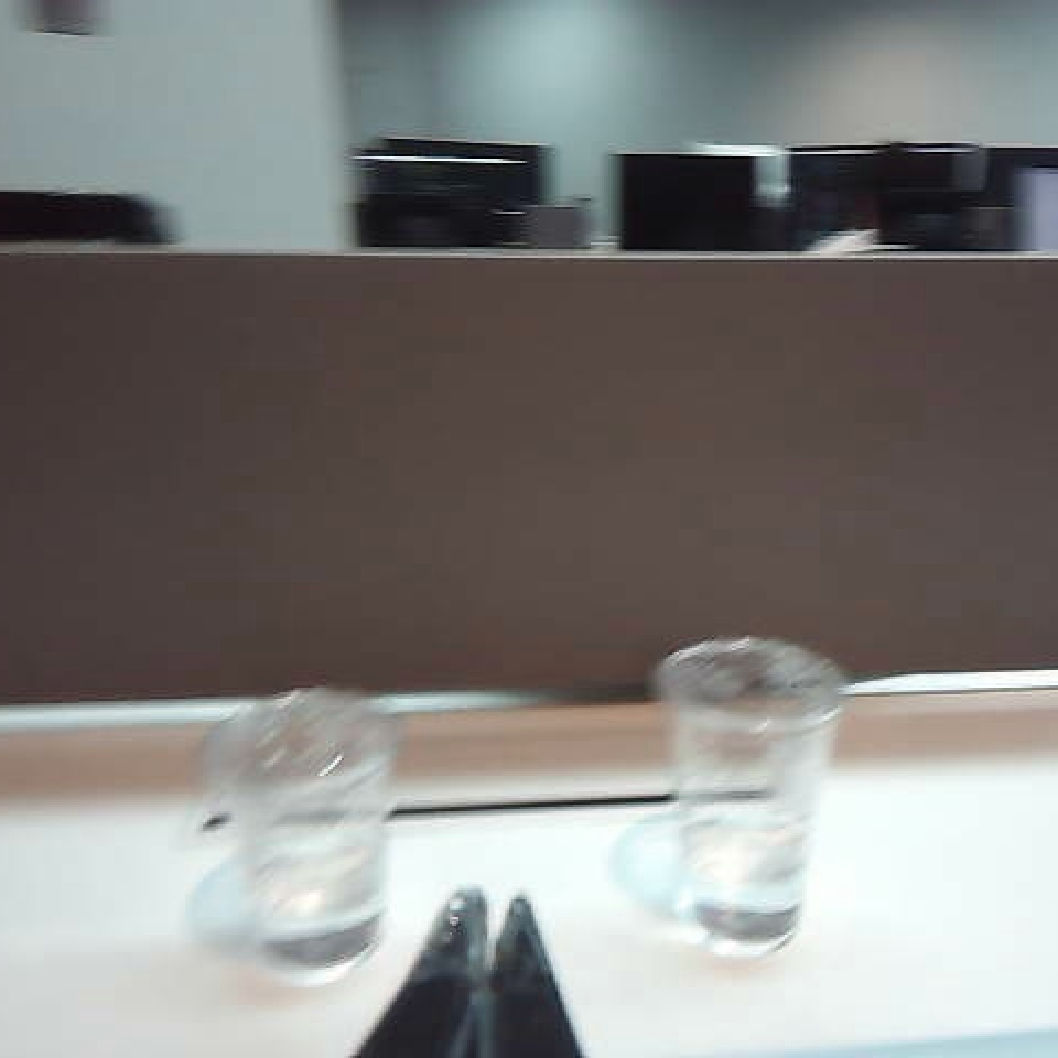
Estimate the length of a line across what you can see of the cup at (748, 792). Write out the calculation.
True size ≈ 16.4 cm
Edge pixels: (748, 638), (748, 955)
Apparent size = 955 − 638 = 317 px
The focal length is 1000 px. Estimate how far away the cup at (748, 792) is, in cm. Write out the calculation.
Depth = focal length × true size ÷ apparent size = 1000 × 16.4 ÷ 317 = 51.7 cm
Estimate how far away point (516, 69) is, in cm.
412.6
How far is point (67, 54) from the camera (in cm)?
211.0
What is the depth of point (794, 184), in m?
4.052
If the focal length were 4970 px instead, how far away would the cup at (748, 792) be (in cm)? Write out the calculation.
Depth = focal length × true size ÷ apparent size = 4970 × 16.4 ÷ 317 = 257.1 cm
